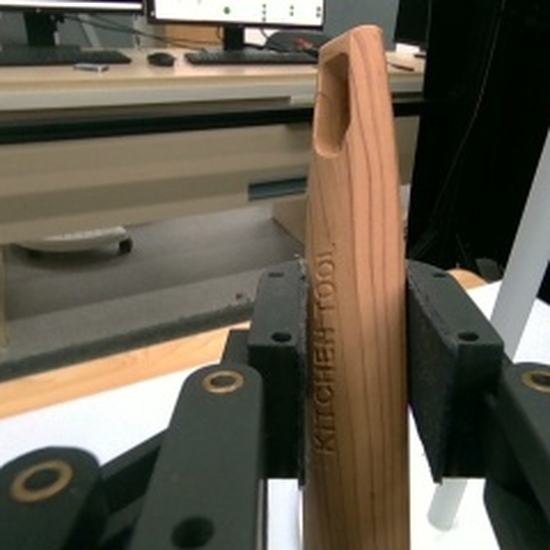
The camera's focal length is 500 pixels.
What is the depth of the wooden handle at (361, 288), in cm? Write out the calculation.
Real size ~ 1.8 cm
Edges: (310, 288), (404, 288)
Size in the image = 404 - 310 = 94 px
Depth = focal length * real size / size in the image = 500 * 1.8 / 94 = 9.6 cm
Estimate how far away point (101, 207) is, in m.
1.391
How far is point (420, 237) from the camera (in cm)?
160.7
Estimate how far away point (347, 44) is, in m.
0.094
